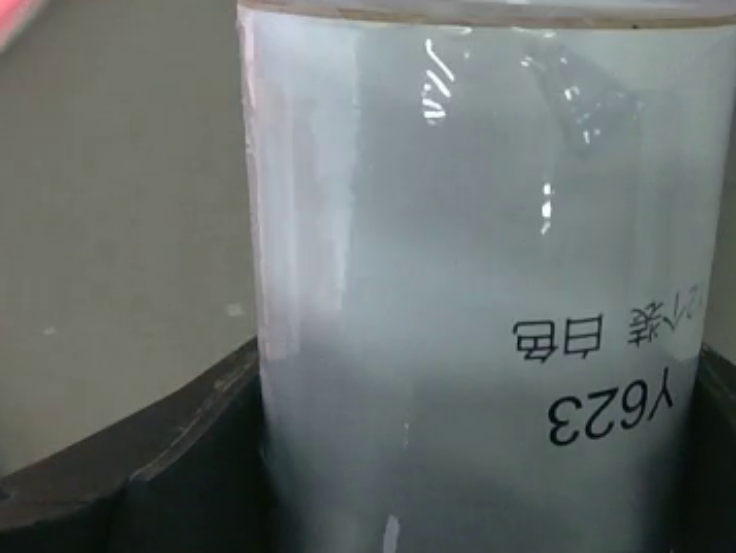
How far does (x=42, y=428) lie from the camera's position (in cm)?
37.1

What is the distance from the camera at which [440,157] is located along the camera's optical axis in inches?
3.04

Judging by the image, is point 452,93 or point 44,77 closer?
point 452,93

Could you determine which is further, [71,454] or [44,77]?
[44,77]

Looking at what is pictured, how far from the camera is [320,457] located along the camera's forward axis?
0.10 m

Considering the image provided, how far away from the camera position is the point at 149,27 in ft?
0.76

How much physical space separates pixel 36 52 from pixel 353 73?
217 mm

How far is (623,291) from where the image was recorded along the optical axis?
0.276 ft

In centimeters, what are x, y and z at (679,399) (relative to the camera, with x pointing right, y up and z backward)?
(4.0, -1.6, -9.9)

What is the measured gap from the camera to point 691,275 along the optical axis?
0.306 feet

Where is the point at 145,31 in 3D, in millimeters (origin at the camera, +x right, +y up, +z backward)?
(-62, 69, -234)

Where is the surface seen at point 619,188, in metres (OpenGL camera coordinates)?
(0.025, 0.009, -0.079)

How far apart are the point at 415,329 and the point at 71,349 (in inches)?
10.78

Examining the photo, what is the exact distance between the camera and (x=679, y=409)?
0.329ft

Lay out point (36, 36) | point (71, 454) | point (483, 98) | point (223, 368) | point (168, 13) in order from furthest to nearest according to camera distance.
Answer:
point (36, 36), point (168, 13), point (223, 368), point (71, 454), point (483, 98)

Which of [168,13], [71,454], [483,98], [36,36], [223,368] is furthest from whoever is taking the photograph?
[36,36]

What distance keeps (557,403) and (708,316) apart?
10.6 centimetres

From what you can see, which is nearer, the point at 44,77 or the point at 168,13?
the point at 168,13

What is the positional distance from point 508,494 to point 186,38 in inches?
6.93

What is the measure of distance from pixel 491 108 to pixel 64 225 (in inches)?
9.87

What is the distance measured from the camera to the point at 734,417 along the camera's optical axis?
9.6cm

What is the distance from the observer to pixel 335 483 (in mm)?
97

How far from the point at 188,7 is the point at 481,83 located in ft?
0.55
